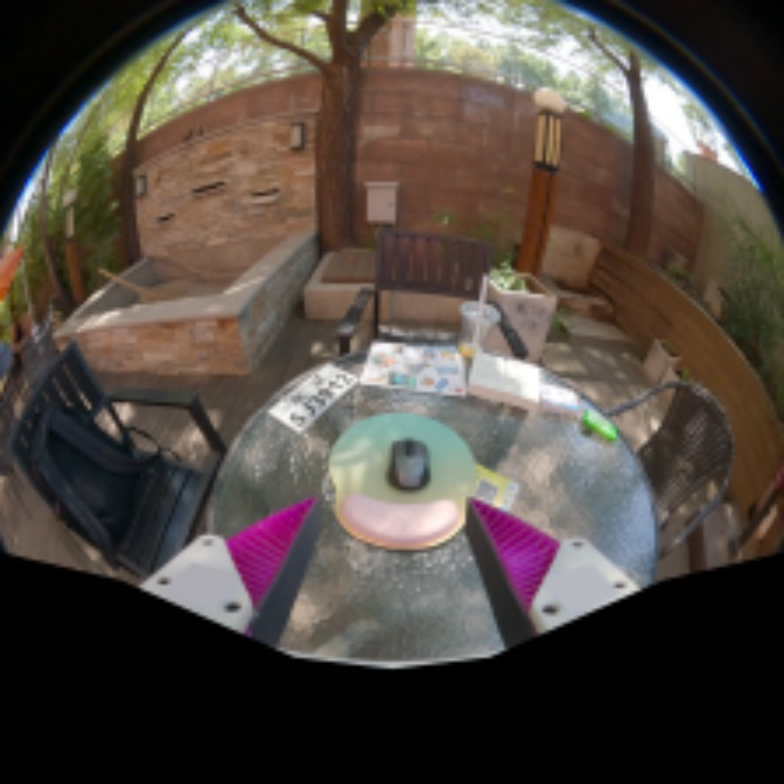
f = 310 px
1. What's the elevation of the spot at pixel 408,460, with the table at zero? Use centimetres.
around 4.0 centimeters
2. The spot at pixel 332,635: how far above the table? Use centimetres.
around 0.0 centimeters
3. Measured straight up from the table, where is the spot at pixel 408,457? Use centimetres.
around 3.6 centimeters
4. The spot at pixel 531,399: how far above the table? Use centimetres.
around 2.6 centimeters
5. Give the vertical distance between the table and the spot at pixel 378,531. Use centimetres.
around 2.1 centimeters
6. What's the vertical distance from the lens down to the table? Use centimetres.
around 39.9 centimeters
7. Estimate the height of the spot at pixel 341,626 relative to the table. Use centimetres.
around 0.0 centimeters
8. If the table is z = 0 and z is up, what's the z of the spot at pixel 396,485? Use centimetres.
around 1.5 centimeters
